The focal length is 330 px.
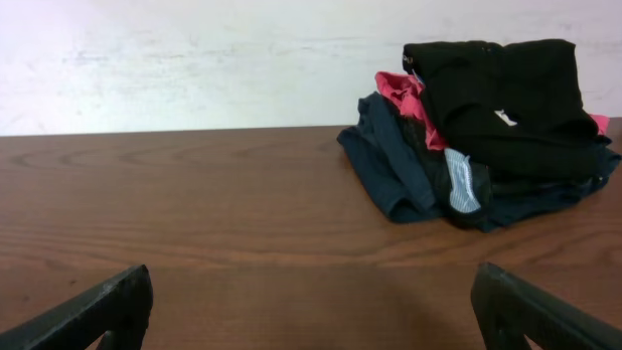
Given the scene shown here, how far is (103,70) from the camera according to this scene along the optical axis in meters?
0.57

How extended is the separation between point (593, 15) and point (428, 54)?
333mm

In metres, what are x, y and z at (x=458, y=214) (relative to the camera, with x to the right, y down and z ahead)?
(0.157, 0.042, 0.347)

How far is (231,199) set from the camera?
42.5 cm

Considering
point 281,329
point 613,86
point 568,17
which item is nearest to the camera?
point 281,329

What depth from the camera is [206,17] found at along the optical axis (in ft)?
1.71

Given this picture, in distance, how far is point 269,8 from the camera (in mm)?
511

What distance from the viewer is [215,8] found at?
0.51 metres

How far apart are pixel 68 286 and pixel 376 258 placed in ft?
0.99

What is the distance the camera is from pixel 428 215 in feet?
1.23

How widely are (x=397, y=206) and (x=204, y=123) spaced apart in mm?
404

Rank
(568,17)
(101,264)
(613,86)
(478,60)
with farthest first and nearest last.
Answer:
(613,86)
(568,17)
(478,60)
(101,264)

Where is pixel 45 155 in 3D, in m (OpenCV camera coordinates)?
(-0.463, -0.034, 0.561)

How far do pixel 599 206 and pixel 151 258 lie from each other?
0.51m

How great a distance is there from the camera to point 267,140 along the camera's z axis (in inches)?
22.59

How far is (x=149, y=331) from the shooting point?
0.884 ft

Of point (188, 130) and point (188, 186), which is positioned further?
point (188, 130)

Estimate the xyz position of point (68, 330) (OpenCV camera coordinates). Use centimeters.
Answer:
(-4.9, 3.2, 6.6)

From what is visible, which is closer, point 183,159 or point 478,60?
point 478,60

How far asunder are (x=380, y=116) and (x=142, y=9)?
0.42m

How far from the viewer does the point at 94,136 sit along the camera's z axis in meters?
0.62

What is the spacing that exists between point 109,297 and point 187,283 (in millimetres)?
256

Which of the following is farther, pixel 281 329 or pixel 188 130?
pixel 188 130
